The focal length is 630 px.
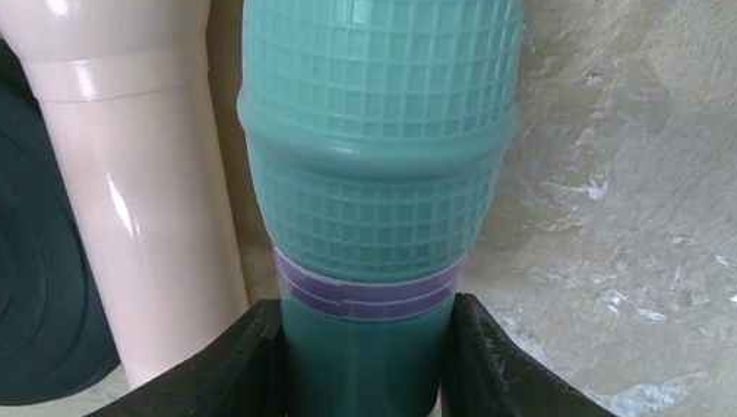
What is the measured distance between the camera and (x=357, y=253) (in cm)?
9.8

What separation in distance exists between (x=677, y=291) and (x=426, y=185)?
0.097 metres

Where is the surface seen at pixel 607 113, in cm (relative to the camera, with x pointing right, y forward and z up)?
(5.5, 14.2, 2.2)

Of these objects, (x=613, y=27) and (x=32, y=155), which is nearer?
(x=613, y=27)

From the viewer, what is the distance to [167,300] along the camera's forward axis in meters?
0.144

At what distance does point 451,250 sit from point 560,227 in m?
0.062

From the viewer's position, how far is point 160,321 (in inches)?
5.74

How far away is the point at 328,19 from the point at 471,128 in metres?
0.025

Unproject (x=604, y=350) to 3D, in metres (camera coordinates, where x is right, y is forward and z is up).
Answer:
(0.063, 0.164, -0.038)

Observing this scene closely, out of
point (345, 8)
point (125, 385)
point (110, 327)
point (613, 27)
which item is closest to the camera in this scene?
point (345, 8)

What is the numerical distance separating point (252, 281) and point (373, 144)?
103 millimetres

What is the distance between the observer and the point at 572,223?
0.503ft

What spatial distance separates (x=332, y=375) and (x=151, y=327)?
54 millimetres

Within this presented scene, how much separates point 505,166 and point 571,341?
2.04 inches

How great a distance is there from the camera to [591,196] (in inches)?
5.90

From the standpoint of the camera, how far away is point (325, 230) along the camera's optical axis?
0.316 feet

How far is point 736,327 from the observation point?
0.153m

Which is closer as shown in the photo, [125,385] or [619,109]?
[619,109]

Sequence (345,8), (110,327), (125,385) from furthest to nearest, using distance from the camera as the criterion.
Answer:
(125,385)
(110,327)
(345,8)

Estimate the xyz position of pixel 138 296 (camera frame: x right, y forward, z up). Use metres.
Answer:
(-0.051, 0.144, -0.020)

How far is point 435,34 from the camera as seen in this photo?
0.080 m

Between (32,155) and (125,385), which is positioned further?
(125,385)

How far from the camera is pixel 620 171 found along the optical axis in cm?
14.6
